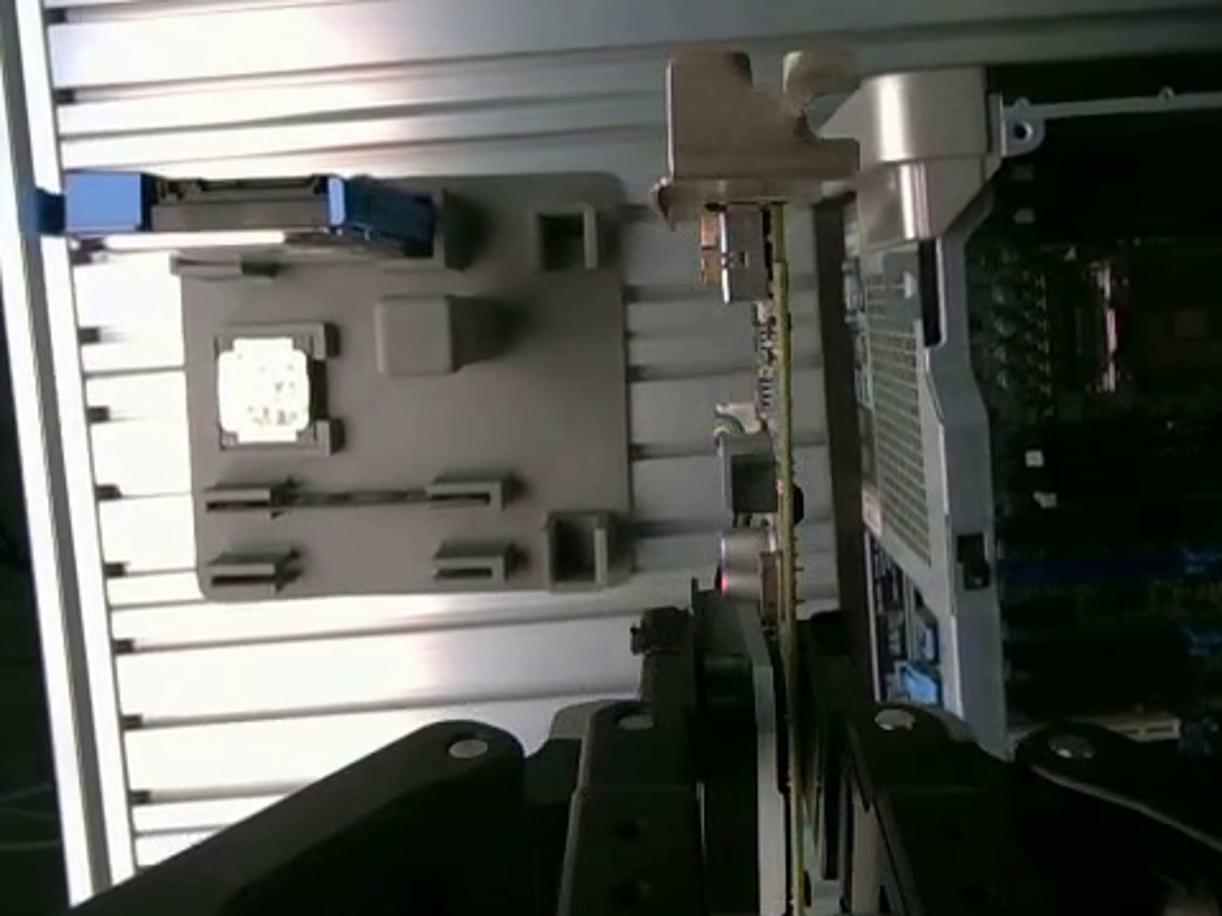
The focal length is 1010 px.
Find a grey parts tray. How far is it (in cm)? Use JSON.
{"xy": [412, 424], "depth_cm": 50.2}
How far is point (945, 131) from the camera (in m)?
0.336
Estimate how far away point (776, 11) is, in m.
0.500
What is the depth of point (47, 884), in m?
1.359
